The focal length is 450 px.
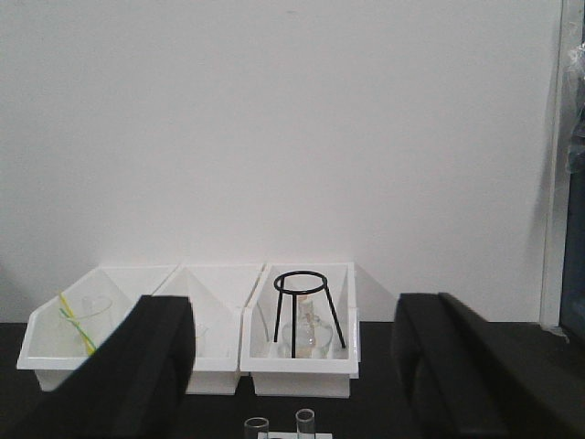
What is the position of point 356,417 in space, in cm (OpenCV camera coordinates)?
(8.0, 26.7, 57.2)

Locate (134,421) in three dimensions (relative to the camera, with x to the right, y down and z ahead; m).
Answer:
(-0.024, 0.033, 0.070)

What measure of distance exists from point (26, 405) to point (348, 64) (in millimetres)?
679

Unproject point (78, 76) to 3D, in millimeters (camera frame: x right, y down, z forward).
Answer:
(-354, -213, 759)

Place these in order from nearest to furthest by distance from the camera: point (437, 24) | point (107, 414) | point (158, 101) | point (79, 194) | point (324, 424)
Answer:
point (107, 414), point (324, 424), point (437, 24), point (158, 101), point (79, 194)

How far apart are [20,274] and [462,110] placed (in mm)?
838

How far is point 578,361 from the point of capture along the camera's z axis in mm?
655

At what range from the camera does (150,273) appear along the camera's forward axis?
0.819 meters

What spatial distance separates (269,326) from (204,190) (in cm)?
25.4

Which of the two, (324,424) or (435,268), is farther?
(435,268)

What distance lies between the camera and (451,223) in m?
0.751

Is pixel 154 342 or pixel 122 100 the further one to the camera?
pixel 122 100

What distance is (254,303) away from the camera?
650 mm

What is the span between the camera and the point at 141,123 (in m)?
0.767

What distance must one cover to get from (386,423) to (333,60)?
51.8 cm

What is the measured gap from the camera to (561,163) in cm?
69.6

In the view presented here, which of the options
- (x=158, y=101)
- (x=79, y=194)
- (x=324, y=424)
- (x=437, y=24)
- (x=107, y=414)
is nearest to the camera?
(x=107, y=414)

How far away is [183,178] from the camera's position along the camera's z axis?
78.2cm

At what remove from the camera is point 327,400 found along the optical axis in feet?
1.989

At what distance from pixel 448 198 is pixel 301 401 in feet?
1.272

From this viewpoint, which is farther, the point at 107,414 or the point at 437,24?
the point at 437,24

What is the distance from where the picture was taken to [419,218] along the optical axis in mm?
754

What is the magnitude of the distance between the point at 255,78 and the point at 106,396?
69.4 cm
